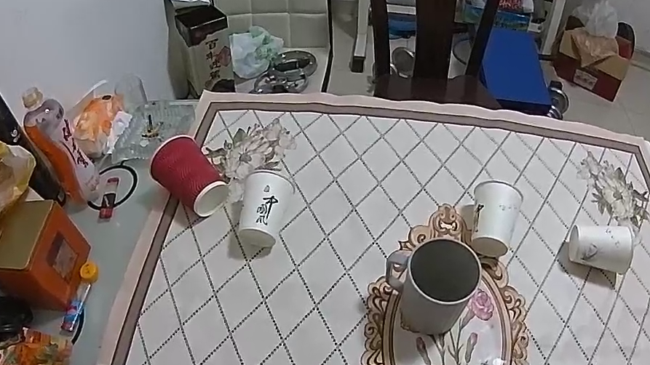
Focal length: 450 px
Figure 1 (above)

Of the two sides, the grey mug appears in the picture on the right.
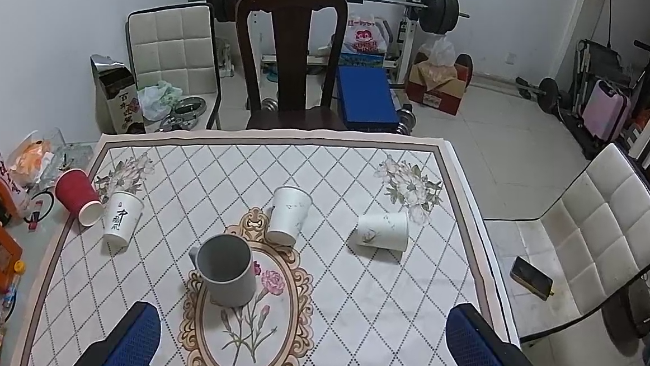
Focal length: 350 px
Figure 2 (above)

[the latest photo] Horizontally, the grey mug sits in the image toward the left.
